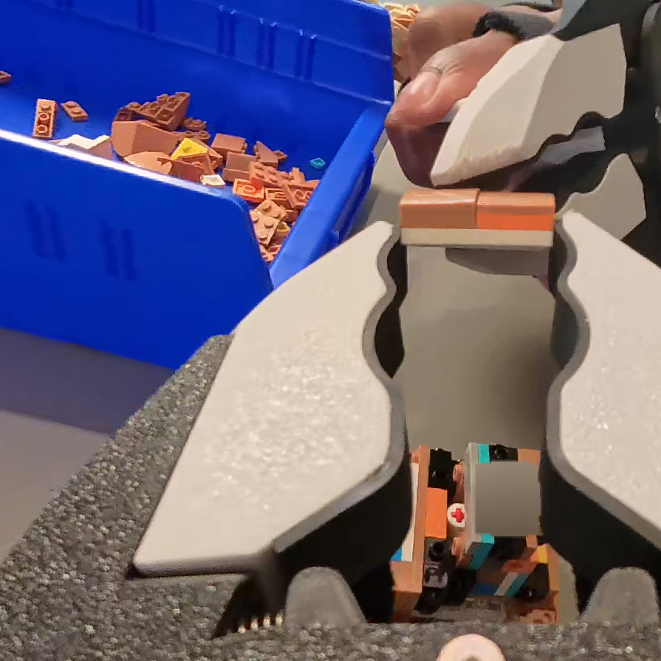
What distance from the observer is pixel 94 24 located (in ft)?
1.24

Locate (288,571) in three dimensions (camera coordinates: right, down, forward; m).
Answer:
(-0.003, 0.025, 0.070)

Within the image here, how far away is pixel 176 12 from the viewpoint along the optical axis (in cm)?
35.8

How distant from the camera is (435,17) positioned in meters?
0.25

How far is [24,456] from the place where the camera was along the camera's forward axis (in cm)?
24.0

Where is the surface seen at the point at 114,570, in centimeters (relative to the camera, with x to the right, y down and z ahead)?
(-2.0, 2.4, 7.2)

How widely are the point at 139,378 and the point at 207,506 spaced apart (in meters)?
0.20

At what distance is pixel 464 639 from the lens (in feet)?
0.18

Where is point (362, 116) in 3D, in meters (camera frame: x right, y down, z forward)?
(0.023, -0.127, 0.341)

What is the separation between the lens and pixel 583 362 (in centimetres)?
8.1

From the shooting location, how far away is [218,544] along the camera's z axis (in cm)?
7.1

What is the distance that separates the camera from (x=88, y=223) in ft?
0.69

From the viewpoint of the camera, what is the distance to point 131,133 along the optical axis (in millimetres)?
351
